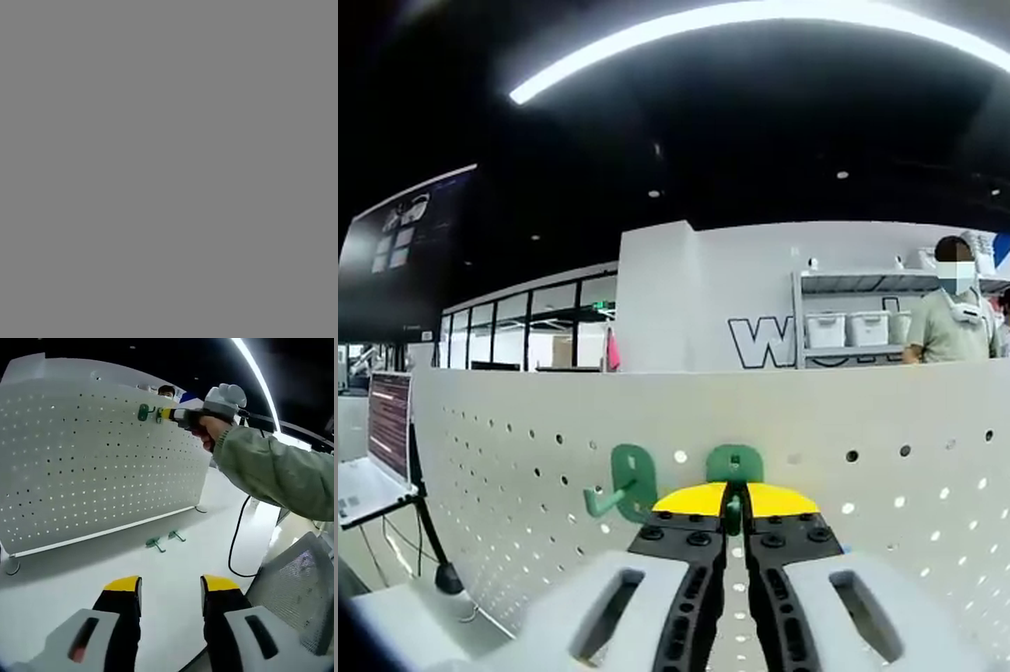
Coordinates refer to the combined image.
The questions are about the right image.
Q: How far back from the lens is the green hook at (735,465) (meters)?
A: 0.1
Q: The surface at (788,333) or the pegboard at (939,448): which one is farther away from the camera?
A: surface at (788,333)
Q: What's the length of the vector from the pegboard at (939,448) to the green hook at (735,465) (meters)?
A: 0.1
Q: Give the 3D distance separating the surface at (716,260) and the surface at (895,217). (in meters)
A: 2.0
Q: How far away does the surface at (716,260) sit from the point where this was shot (meters)?
A: 2.8
Q: Distance of the surface at (908,308) from the lens (meters)?
A: 2.1
